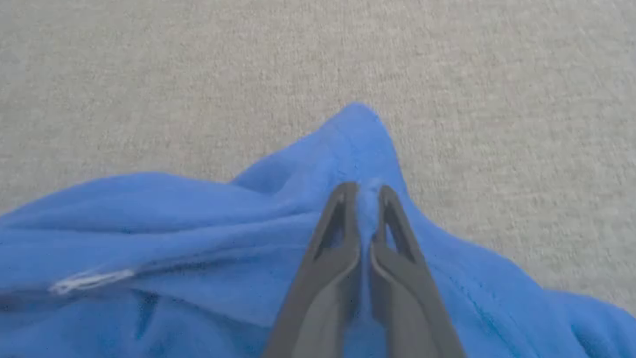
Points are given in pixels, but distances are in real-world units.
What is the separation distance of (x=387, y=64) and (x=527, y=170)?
7.9 centimetres

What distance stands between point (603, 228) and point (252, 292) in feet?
0.386

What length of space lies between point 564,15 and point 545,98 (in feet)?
0.175

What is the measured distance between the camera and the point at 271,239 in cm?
11.3

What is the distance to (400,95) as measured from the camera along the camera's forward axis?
18.6cm

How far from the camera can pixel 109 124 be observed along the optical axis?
0.705ft

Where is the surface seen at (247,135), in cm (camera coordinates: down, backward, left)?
(-1.9, -19.3, 3.1)

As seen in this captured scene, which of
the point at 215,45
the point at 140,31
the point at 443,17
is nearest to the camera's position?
the point at 443,17

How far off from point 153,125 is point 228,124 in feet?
0.125

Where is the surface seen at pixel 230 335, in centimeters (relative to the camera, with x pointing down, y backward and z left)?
(4.1, -11.7, 2.2)

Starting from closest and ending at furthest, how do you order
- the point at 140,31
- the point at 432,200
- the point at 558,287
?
the point at 558,287
the point at 432,200
the point at 140,31

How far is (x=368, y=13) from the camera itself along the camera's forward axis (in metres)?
0.218

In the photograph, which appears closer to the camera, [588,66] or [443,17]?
[588,66]

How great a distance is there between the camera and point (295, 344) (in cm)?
6.5

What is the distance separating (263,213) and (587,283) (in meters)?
0.105

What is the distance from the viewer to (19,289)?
12.5 cm

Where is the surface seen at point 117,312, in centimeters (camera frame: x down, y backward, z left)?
(3.7, -12.6, 5.5)

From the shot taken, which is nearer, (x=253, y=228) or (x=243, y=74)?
(x=253, y=228)

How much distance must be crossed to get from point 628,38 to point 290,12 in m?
0.163

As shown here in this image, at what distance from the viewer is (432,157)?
0.168 metres

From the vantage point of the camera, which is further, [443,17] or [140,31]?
[140,31]

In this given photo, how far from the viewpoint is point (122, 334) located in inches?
4.93

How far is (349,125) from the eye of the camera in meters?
0.148
